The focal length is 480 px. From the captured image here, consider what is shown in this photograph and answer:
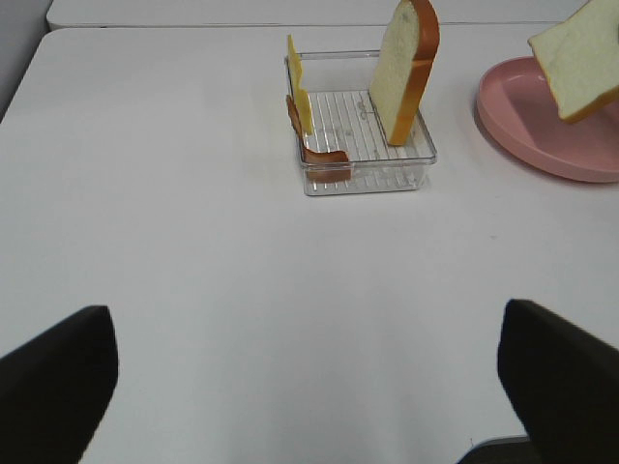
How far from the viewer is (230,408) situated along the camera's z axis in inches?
13.52

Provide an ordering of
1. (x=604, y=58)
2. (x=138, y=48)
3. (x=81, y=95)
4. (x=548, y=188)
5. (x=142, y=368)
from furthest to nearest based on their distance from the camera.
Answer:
(x=138, y=48)
(x=81, y=95)
(x=548, y=188)
(x=604, y=58)
(x=142, y=368)

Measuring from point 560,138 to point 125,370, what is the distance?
0.507m

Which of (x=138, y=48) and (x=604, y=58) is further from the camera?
(x=138, y=48)

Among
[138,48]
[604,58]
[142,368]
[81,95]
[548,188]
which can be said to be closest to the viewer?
[142,368]

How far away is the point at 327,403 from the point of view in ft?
1.142

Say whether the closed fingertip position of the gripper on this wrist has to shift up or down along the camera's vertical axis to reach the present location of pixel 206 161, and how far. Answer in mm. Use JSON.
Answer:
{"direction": "up", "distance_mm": 84}

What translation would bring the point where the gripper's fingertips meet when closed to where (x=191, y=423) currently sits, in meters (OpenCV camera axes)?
(-0.081, 0.117, 0.215)

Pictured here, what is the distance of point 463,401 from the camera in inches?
13.92

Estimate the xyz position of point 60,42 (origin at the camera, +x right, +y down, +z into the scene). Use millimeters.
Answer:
(-327, -224, 638)

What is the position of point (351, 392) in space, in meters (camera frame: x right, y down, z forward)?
(0.032, 0.134, 0.354)

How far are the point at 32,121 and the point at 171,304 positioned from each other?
0.296 meters

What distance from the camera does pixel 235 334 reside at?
0.380m

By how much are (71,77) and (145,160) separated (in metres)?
0.184

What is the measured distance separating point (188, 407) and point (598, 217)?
420mm

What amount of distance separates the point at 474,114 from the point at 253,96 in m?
0.269

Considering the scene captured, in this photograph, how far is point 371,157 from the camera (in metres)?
0.524

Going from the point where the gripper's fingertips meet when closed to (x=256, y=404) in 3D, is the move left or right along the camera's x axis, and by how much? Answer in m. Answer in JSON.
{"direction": "left", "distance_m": 0.037}

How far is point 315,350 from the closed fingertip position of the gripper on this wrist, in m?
0.265

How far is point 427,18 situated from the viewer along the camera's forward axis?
45.1 centimetres

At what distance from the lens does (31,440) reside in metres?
0.086

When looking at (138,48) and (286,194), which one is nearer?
(286,194)

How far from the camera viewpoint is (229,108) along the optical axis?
1.856ft

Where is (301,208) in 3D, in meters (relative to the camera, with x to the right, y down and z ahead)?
(-0.006, -0.003, 0.471)

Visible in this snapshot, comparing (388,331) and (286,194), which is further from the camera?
(286,194)

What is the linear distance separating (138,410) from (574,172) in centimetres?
45.9

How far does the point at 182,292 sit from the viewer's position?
1.321 feet
